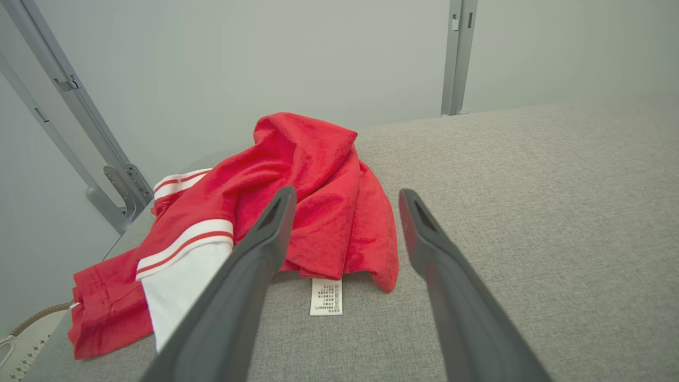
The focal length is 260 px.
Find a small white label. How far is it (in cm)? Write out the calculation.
Location: (326, 296)
Edges: (311, 297), (342, 297)
Size in pixels = 342 - 311 = 31 px
True size: about 2.5 cm
Distance from the camera = focal length * true size / size in pixels = 260 * 2.5 / 31 = 21.0 cm
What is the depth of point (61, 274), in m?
0.530
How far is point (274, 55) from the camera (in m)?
0.596
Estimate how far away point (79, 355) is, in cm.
18.3
